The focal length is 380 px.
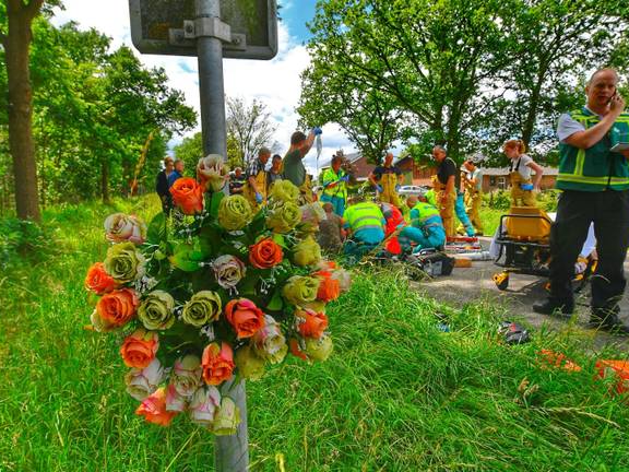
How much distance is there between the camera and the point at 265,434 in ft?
5.87

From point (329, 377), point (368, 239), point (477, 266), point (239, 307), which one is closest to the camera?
point (239, 307)

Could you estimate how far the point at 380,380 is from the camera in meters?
2.26

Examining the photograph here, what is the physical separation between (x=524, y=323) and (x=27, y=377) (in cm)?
354

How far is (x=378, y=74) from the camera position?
20673 millimetres

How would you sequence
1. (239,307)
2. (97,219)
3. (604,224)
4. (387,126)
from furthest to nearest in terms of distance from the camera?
(387,126)
(97,219)
(604,224)
(239,307)

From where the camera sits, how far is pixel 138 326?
1.08 m

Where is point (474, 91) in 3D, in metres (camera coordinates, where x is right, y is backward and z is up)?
(8.21, -19.22, 7.40)

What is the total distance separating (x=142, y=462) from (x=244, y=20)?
1.79 meters

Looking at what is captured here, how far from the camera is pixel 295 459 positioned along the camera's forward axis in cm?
165

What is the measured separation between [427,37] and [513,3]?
3.89m

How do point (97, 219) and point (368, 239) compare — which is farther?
point (97, 219)

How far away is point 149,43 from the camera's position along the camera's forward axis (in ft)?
3.80

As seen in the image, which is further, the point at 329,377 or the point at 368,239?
the point at 368,239

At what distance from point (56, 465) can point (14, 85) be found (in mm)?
6331

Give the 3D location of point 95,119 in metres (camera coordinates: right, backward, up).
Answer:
(-6.90, -12.14, 3.67)

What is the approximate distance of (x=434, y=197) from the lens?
790 cm

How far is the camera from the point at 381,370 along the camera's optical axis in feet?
7.92

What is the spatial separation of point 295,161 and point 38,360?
5.23m

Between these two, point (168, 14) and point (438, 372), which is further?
point (438, 372)

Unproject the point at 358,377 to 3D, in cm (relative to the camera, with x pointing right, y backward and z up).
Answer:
(26, -220, -82)

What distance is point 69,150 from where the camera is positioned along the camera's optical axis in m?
15.0

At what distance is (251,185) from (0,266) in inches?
211
